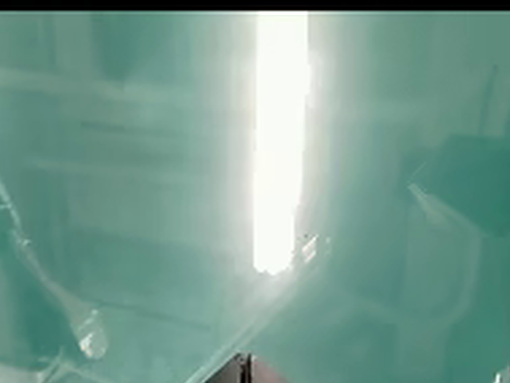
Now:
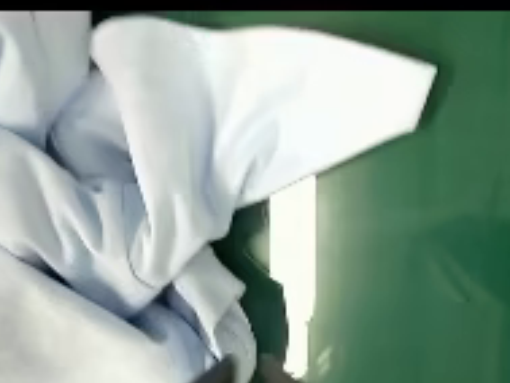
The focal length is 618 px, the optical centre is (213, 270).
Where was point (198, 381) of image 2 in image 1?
on the gripper
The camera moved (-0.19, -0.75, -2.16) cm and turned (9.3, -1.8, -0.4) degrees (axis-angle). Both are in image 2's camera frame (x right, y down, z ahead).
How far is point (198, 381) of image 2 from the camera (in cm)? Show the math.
In image 1: it moves with the camera, so can't triangulate
Depth: about 17.3 cm
